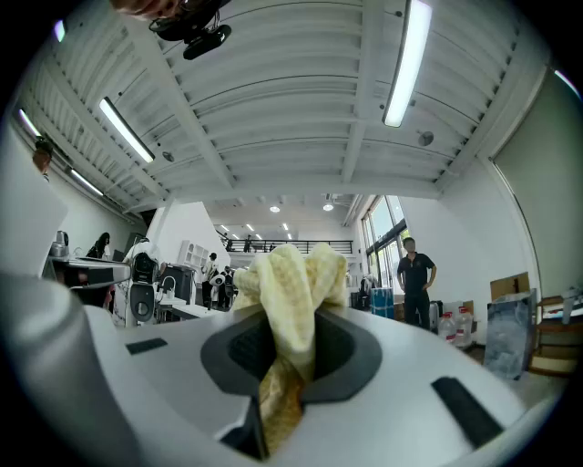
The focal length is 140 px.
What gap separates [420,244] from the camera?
8.124 feet

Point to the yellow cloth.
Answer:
(290, 306)

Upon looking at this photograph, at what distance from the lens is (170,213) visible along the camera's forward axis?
2.382 meters

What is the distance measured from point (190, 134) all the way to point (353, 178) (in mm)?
2415

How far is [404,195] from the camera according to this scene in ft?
6.624

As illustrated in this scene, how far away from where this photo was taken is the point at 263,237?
314.07 inches

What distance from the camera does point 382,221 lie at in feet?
16.107

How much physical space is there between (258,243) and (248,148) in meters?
6.450

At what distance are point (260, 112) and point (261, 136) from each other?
1.081ft

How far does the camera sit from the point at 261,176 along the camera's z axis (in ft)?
7.352

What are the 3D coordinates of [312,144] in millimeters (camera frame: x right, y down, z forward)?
(245, -1194, 1650)

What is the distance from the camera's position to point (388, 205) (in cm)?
424.6

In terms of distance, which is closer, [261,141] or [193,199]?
[261,141]

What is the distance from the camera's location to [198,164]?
74.90 inches

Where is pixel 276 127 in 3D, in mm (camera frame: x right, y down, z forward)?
(-223, -1307, 1437)

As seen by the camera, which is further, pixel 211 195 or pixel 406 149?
pixel 211 195

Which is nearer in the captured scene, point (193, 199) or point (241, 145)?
point (241, 145)

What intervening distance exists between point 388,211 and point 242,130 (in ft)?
16.048
